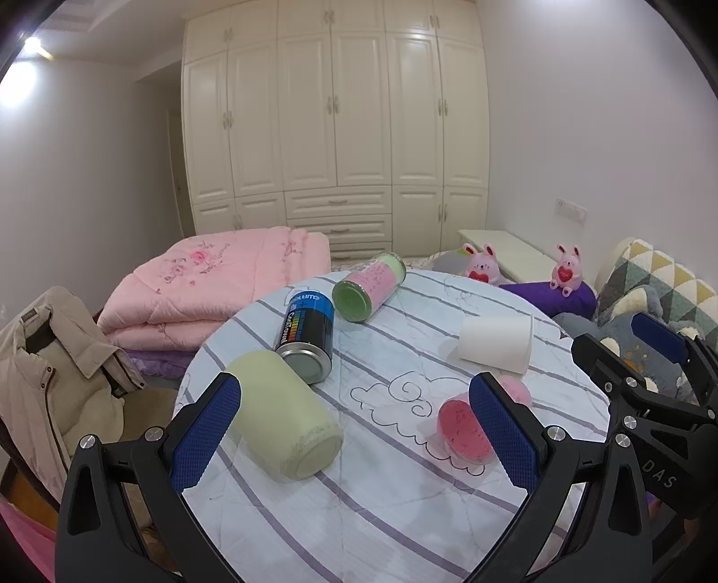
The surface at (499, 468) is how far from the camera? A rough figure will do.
I'd say 18 cm.
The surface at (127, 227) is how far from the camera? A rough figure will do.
I'd say 209 cm.
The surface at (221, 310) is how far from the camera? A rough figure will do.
I'd say 82 cm.
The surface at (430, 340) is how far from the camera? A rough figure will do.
I'd say 36 cm.
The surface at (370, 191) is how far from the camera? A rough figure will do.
I'd say 193 cm.
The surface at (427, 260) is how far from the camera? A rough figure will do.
I'd say 169 cm.
